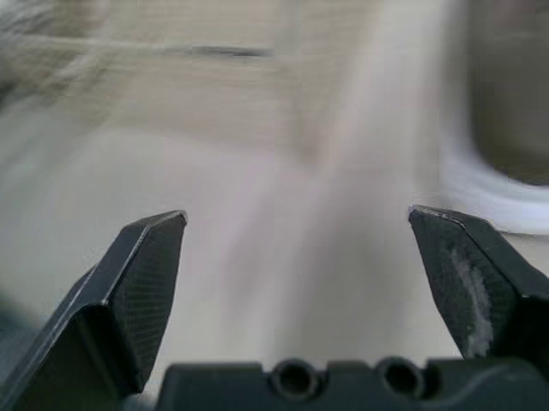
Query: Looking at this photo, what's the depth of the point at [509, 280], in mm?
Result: About 61 millimeters from the camera.
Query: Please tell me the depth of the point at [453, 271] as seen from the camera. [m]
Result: Roughly 0.078 meters.
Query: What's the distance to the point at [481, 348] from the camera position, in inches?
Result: 2.7 inches, roughly.
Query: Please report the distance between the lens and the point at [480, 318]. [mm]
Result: It's 68 millimeters away.
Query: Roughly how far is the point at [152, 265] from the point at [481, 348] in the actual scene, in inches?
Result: Approximately 2.9 inches.
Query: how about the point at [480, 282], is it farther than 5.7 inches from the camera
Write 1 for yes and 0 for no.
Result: 0
